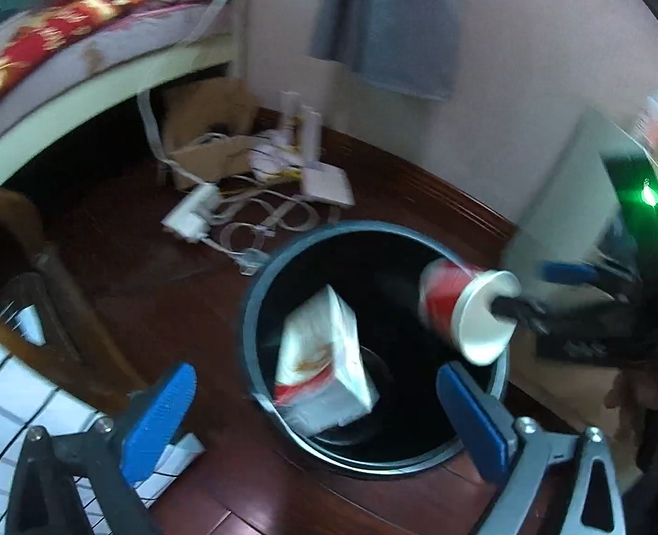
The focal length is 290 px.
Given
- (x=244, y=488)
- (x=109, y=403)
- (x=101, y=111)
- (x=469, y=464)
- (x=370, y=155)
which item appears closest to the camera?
(x=109, y=403)

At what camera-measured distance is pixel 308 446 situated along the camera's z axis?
0.546ft

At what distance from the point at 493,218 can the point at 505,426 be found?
2.343ft

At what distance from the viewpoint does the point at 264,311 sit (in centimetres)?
25.1

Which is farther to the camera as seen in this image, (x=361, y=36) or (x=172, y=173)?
(x=172, y=173)

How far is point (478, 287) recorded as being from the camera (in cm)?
17.7

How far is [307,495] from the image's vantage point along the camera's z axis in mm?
323

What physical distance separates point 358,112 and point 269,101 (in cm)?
31.7

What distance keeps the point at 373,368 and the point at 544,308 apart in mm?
348

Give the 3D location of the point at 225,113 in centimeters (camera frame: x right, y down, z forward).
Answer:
(-31.5, -48.6, 76.4)

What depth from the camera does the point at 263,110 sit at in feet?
2.760

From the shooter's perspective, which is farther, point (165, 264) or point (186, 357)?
point (165, 264)

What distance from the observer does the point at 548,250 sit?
386 millimetres

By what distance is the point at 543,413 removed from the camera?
1.379ft

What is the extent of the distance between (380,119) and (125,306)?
2.397 feet

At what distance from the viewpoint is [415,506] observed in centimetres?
32.1

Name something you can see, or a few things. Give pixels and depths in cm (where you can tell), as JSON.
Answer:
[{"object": "floor", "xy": [237, 502], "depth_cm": 30.0}, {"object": "red cup", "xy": [463, 309], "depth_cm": 18.0}, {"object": "white pack", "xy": [322, 360]}, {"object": "bin", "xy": [251, 299], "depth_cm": 23.5}]

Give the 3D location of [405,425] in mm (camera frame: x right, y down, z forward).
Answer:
(101, 200, 319)
